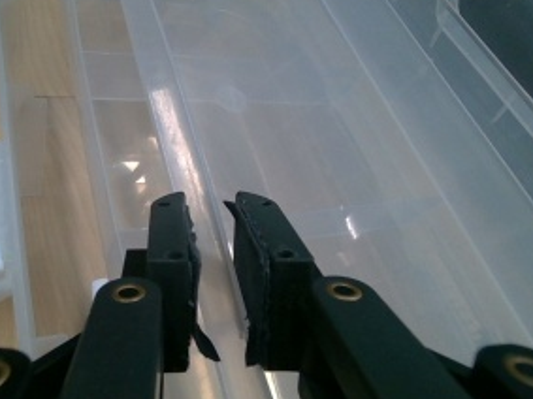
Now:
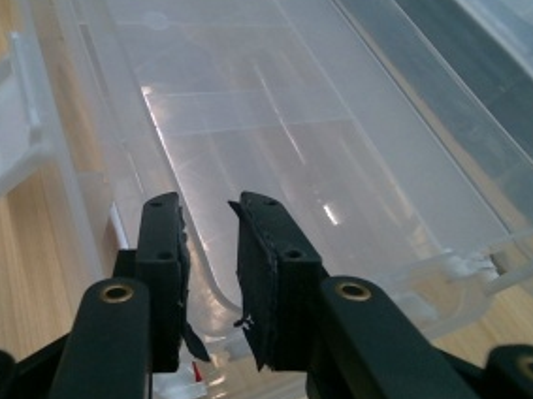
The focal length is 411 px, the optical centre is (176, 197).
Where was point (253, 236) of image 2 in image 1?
on the gripper
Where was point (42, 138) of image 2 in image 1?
[3, 276]
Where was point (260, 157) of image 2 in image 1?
hidden
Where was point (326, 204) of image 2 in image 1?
hidden
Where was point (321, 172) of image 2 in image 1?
hidden
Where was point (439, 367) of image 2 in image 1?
on the gripper
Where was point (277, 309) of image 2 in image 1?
on the gripper
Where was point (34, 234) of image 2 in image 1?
[4, 334]
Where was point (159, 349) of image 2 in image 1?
on the gripper
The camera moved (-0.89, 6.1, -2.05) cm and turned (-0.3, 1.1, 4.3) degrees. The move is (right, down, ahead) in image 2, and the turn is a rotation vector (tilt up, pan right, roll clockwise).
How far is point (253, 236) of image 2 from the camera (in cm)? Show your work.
Match in image 1: it moves with the camera, so can't triangulate
Estimated depth ≈ 8.8 cm
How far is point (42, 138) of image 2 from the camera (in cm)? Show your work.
Match in image 1: (3, 276)
Lens distortion: small
Without the rotation = (3, 276) rotated by (0.3, -1.1, -4.3) degrees = (0, 288)
Parallax in y = 288 - 138 = 150 px
Pixels from centre = 288 - 197 = 91 px
Depth = (focal length * move down - pixels from centre * move ahead) / parallax = (411 * 6.1 - 91 * (-2.05)) / 150 = (2507.1 - (-186.55)) / 150 = 2693.65 / 150 = 18.0 cm
